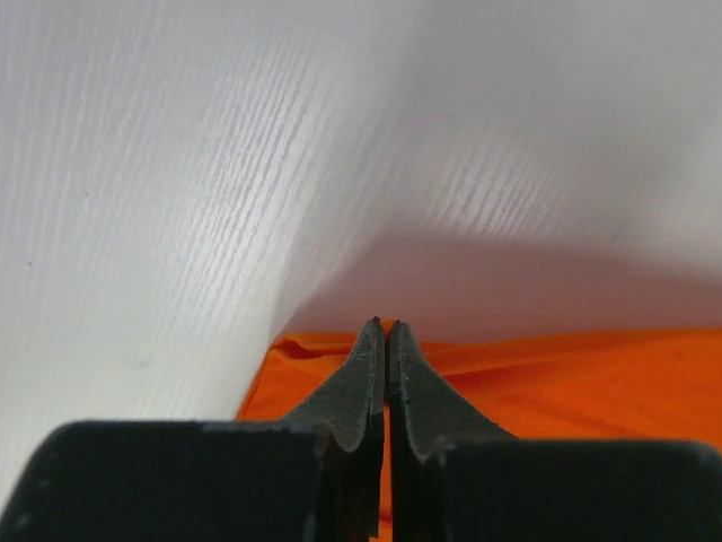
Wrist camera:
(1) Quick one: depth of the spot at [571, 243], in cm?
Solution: 21
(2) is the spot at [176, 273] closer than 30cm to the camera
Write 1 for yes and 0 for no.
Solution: 1
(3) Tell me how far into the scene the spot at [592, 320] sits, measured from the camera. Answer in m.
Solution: 0.22
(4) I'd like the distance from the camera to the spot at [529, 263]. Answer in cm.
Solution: 21
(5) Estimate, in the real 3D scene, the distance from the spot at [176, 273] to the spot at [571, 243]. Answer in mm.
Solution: 170
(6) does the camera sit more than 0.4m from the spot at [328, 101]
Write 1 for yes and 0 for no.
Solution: 0
